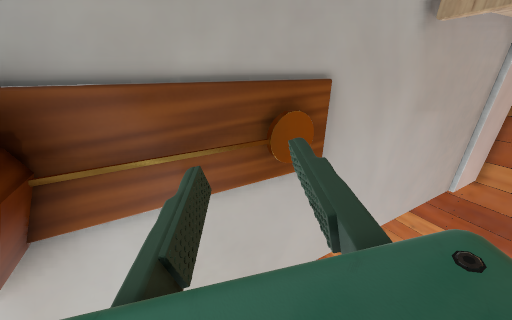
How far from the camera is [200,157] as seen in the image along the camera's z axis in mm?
273

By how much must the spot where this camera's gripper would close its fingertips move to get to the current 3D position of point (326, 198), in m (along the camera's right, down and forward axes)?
(0.033, 0.014, -0.069)

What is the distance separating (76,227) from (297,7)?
0.40 metres

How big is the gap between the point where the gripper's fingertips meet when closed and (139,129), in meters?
0.15

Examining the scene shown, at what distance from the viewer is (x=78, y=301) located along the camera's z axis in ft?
0.92

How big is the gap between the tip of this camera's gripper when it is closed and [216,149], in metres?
0.11

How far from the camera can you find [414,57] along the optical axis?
1.434ft

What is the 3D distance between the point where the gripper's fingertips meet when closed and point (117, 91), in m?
0.17

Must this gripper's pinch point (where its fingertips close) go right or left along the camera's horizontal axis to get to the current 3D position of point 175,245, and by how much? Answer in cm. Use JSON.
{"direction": "left", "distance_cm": 2.7}

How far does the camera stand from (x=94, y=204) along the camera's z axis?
0.23m

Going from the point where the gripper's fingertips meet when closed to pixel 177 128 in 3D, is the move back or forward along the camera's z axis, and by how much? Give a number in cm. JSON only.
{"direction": "forward", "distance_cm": 10.0}

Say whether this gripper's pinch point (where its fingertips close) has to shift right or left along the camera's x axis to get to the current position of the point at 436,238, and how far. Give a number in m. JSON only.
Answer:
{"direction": "right", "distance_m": 0.044}

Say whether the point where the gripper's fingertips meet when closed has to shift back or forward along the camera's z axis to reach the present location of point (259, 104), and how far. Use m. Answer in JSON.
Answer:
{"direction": "forward", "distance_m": 0.141}

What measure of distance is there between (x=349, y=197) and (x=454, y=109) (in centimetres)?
80.9

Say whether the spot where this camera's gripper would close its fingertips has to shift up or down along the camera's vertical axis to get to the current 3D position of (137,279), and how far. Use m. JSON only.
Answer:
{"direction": "down", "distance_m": 0.040}

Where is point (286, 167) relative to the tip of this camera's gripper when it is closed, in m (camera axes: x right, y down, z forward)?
(0.060, 0.013, 0.208)

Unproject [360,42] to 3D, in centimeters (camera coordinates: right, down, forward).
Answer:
(18.4, -20.7, 35.2)

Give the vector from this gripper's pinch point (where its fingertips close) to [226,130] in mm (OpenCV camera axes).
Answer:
(-35, -42, 131)

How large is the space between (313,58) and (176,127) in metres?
0.24

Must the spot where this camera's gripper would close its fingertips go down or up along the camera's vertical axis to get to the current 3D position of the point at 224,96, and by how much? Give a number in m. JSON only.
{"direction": "up", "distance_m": 0.083}
